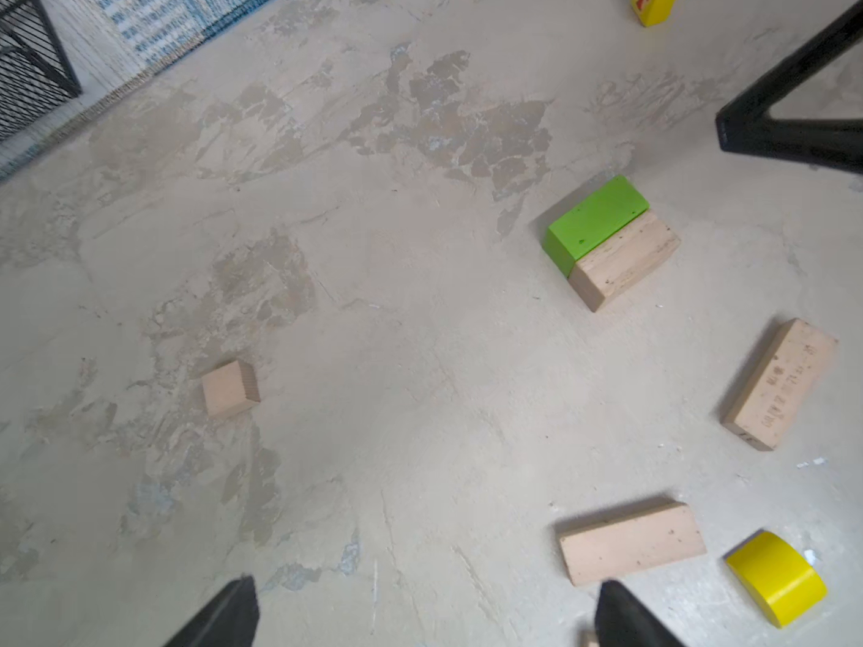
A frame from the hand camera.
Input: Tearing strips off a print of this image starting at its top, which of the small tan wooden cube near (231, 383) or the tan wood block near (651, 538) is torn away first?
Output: The small tan wooden cube.
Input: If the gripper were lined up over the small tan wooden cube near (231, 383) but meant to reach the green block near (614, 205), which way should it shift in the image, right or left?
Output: Right.
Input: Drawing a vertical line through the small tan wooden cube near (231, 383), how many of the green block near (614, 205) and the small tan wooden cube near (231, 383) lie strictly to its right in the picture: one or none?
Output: One.
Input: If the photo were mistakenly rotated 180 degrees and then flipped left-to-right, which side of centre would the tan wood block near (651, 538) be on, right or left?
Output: Right.
